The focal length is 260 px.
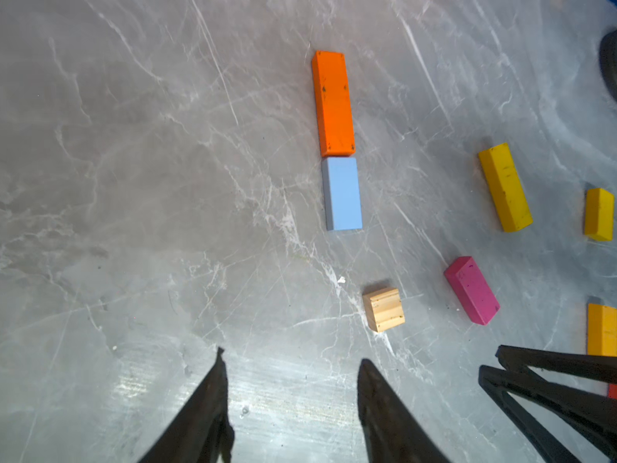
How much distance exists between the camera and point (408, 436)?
0.07 meters

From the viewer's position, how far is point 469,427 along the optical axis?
0.900 feet

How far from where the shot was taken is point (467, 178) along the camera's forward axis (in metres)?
0.30

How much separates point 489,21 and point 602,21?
0.803ft

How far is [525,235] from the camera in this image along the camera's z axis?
324 millimetres

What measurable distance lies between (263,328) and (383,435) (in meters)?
0.15

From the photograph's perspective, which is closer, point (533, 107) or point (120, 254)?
point (120, 254)

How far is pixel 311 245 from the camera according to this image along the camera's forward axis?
0.23 meters

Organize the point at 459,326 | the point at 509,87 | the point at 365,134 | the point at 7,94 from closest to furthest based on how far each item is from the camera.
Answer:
1. the point at 7,94
2. the point at 365,134
3. the point at 459,326
4. the point at 509,87

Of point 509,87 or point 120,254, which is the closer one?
point 120,254

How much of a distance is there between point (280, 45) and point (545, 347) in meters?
0.42

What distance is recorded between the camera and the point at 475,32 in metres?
0.32

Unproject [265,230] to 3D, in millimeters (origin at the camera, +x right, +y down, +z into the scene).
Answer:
(-37, -1, 218)

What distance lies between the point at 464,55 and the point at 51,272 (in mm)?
444

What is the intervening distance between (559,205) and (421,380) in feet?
0.93

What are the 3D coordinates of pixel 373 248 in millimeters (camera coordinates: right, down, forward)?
(61, 15, 252)

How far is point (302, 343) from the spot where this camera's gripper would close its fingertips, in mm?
132

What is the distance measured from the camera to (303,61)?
24.2 cm

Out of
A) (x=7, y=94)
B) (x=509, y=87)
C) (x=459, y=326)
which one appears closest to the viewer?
(x=7, y=94)

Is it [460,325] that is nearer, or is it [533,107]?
[460,325]

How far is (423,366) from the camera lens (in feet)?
0.86

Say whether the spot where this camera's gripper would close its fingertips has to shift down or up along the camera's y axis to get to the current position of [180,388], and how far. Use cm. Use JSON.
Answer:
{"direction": "down", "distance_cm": 5.9}

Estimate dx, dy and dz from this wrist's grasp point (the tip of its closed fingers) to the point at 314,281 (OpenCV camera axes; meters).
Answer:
(0.010, -0.008, 0.133)

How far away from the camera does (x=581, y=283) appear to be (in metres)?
0.35

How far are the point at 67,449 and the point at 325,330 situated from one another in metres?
0.19

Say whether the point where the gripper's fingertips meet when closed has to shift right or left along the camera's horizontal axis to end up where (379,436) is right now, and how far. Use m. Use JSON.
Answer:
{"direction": "right", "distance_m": 0.026}

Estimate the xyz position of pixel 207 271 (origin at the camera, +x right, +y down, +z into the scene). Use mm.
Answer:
(-80, 29, 200)
